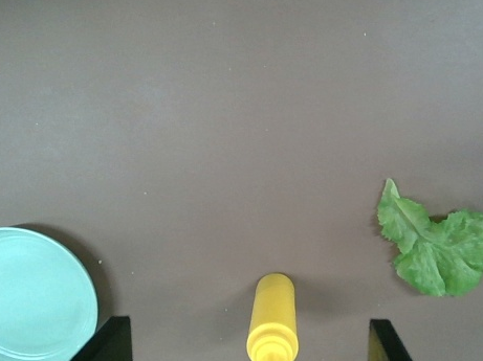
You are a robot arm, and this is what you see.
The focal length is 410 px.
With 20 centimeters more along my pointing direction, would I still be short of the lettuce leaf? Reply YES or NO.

YES.

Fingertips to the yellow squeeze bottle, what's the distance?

21.4 centimeters.

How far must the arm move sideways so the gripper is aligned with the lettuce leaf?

Right by 21.0 centimeters.

